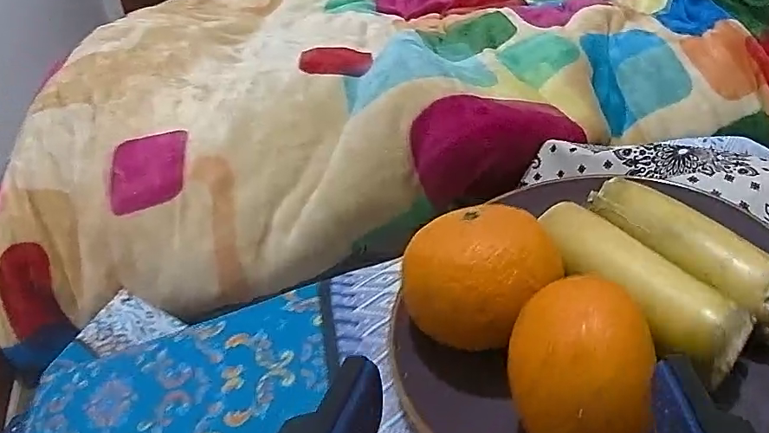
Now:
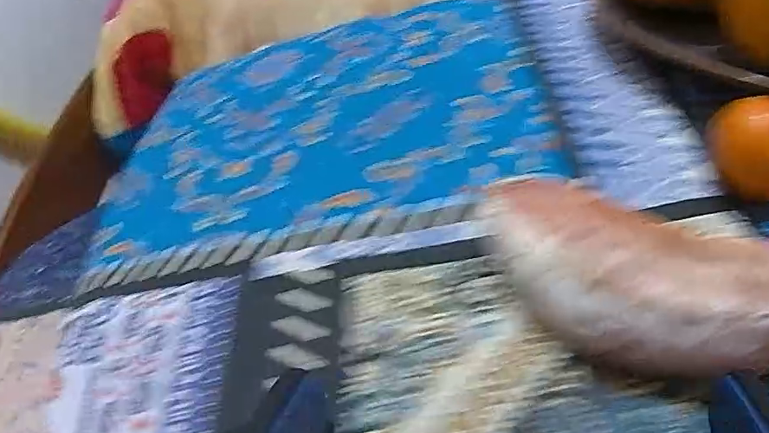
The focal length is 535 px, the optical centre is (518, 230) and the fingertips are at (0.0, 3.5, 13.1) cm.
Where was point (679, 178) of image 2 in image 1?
out of view
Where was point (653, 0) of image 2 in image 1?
[455, 347]
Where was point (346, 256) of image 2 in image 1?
out of view
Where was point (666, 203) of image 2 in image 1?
out of view
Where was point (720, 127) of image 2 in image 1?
out of view
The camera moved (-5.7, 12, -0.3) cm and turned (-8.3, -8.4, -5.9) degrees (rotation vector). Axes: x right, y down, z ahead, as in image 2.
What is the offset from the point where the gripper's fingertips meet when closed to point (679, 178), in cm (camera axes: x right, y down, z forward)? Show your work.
In image 1: out of view, so can't triangulate
Estimated depth ≈ 16.9 cm
Right of the camera ≈ 5.3 cm
Down from the camera ≈ -1.7 cm
From the fingertips = (right, down, depth) − fingertips = (5.3, -1.7, 16.9) − (0.0, 3.5, 13.1) = (5.3, -5.2, 3.8) cm
Between the fingers? no
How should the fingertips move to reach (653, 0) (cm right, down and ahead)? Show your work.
In image 1: (455, 347)
Lens distortion: too large to triangulate
Estimated depth ≈ 22.0 cm
Right of the camera ≈ 6.1 cm
Down from the camera ≈ -10.4 cm
From the fingertips = (right, down, depth) − fingertips = (6.1, -10.4, 22.0) − (0.0, 3.5, 13.1) = (6.1, -13.9, 8.9) cm
Between the fingers? no
